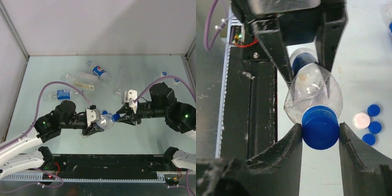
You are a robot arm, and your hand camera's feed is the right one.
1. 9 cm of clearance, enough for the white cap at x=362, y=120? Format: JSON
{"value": true}
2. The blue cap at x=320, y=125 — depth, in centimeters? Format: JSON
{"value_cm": 13.9}
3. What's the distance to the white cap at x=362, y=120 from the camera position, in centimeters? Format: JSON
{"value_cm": 44.9}
